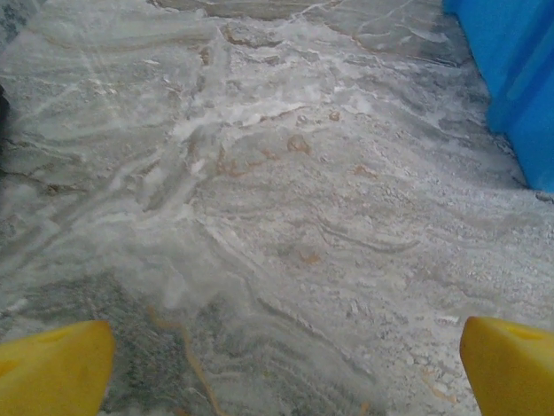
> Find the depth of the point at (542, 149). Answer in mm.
Approximately 172 millimetres
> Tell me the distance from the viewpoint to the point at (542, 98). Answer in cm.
Approximately 16.9 centimetres
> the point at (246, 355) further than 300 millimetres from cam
No
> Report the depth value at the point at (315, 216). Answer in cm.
Approximately 18.3 centimetres
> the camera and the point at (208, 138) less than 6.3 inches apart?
No
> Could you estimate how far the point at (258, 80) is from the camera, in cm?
Approximately 24.6 centimetres
